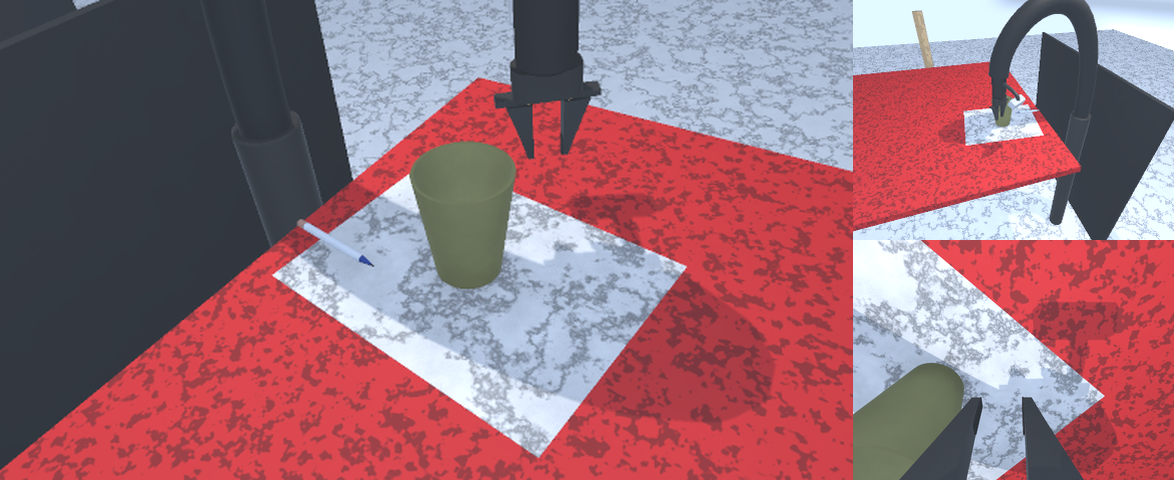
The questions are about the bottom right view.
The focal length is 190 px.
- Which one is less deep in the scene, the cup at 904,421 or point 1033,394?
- the cup at 904,421
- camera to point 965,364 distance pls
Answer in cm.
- 20.4 cm
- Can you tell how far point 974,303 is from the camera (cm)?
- 17.6 cm
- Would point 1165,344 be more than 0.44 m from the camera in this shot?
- no
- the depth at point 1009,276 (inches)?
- 6.6 in
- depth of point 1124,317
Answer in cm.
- 18.7 cm
